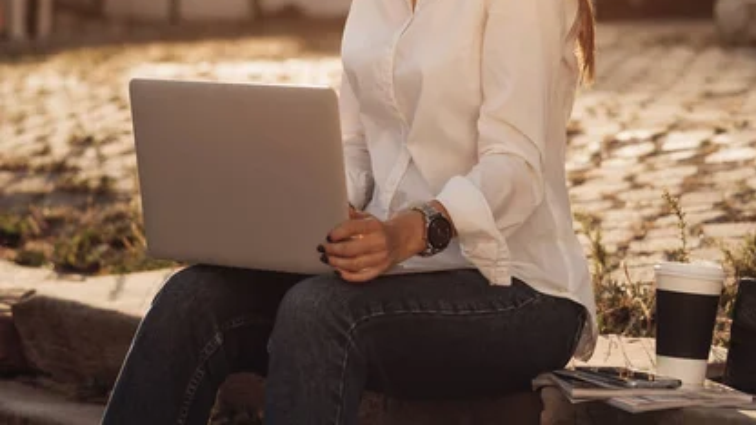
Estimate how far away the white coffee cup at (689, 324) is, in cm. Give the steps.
Endpoints: (688, 262), (688, 385)
True size ≈ 24.3 cm
Apparent size = 385 − 262 = 123 px
Focal length ≈ 2740 px
Distance from the camera = focal length × true size ÷ apparent size = 2740 × 24.3 ÷ 123 = 541.3 cm
